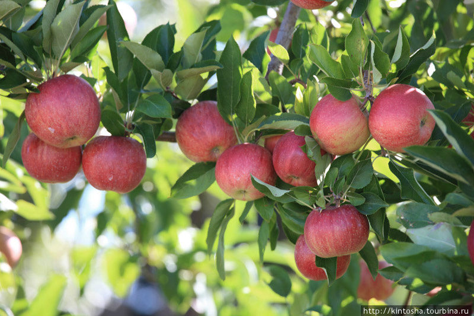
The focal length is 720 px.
distance the red apple at 63,111 to the green leaf at 229,79:
7.1 in
width across the red apple at 63,111:
3.1 in
the green leaf at 229,79 depth:
30.8 in
the green leaf at 229,79 max extent:
3.5 in
the red apple at 63,111 depth:
29.7 in
